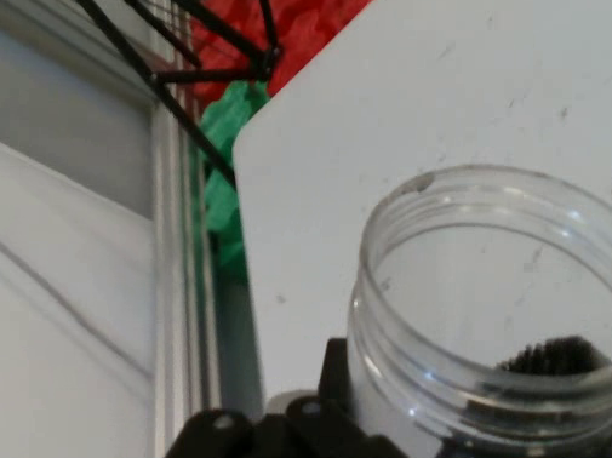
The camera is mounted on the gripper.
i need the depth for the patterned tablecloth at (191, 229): I'd need a view that shows the patterned tablecloth, and this one doesn't.
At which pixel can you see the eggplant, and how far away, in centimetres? I'd need a view that shows the eggplant, and this one doesn't.
Could you estimate how far the spot at (229, 210) is from the camera? 98.1 centimetres
which is nearer, the spot at (127, 303) or the spot at (183, 50) the spot at (127, 303)
Depth-wise, the white table at (417, 110) or the spot at (160, 183): which comes first? the white table at (417, 110)
